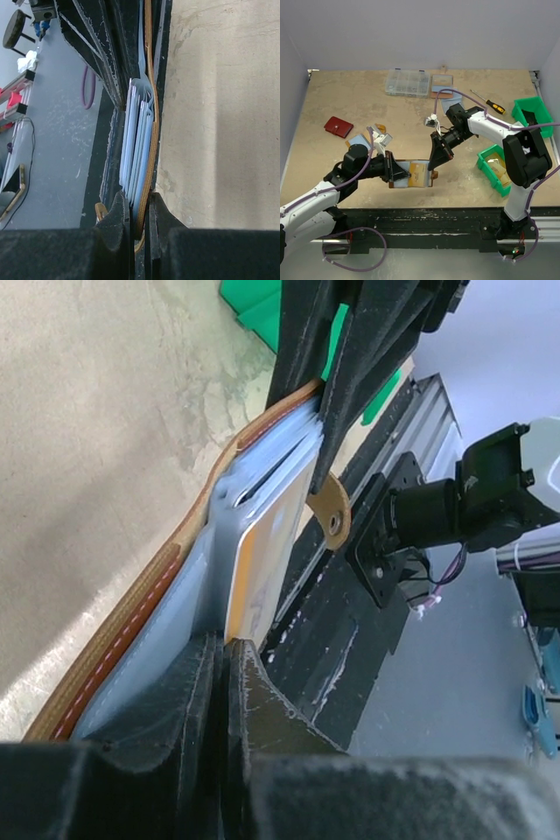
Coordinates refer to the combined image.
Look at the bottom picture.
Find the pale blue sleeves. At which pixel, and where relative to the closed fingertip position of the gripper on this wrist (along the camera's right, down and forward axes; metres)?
(153, 642), offset (-0.009, -0.009, -0.049)

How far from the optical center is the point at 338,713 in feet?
1.301

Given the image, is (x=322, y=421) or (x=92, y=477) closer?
(x=322, y=421)

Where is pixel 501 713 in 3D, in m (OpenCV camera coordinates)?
(0.305, 0.211, 0.707)

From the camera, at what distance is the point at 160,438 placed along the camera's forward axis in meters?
0.301

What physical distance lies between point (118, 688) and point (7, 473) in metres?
0.178

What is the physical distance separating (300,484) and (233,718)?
8.8 cm

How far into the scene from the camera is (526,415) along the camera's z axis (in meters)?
0.698

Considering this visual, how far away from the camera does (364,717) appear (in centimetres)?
42.7

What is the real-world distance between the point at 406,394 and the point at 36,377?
1.588 feet

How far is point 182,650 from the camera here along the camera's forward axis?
11.5 centimetres

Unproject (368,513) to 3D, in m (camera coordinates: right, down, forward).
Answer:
(0.083, -0.044, 0.488)

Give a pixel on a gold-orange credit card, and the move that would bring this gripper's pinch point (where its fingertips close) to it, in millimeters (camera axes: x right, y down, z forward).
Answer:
(264, 554), offset (11, -27, -5)

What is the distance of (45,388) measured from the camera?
24.4cm

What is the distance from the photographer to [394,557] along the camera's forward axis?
1.586 ft

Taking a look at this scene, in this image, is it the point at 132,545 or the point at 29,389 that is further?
the point at 132,545

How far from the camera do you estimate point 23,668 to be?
0.218 m

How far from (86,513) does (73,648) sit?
0.068 meters

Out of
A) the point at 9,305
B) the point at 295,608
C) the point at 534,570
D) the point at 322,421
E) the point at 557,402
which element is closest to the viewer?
the point at 322,421
